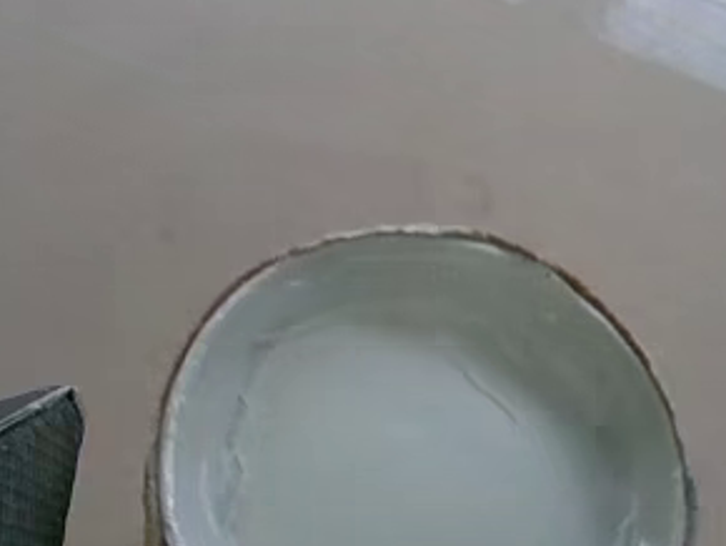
Would the cup at (x=406, y=532) be more than 190 millimeters from the camera in this shot?
Options: No | Yes
Answer:
No
What's the camera's distance to the spot at (x=214, y=464)?
Options: 91 millimeters | 186 millimeters
Answer:
91 millimeters
What depth would a depth sensor at the camera report for the spot at (x=349, y=339)?
Options: 102 millimeters | 71 millimeters | 49 millimeters
Answer:
102 millimeters
quick q: the spot at (x=602, y=321) under 200 millimeters from the cam?
Options: Yes | No
Answer:
Yes
